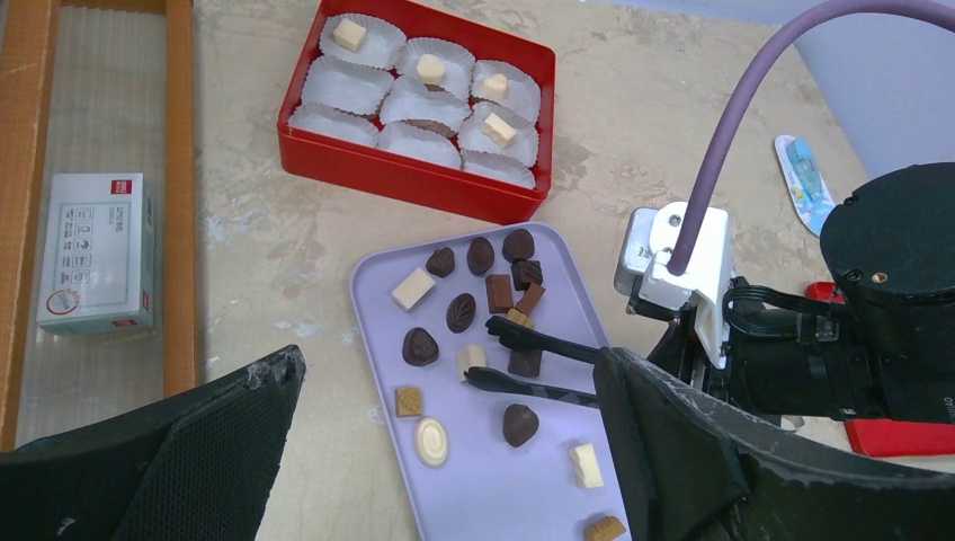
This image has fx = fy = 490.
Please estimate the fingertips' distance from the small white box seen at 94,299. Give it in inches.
11.8 inches
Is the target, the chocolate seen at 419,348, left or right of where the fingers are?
Left
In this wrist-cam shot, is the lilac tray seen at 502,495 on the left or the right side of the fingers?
Right
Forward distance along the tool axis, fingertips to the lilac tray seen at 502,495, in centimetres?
5.0 centimetres
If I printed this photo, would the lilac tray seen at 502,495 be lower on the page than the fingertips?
Yes
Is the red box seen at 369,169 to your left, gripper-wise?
Yes
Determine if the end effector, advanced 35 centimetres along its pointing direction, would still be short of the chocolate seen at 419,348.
No
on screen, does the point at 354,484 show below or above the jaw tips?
Below
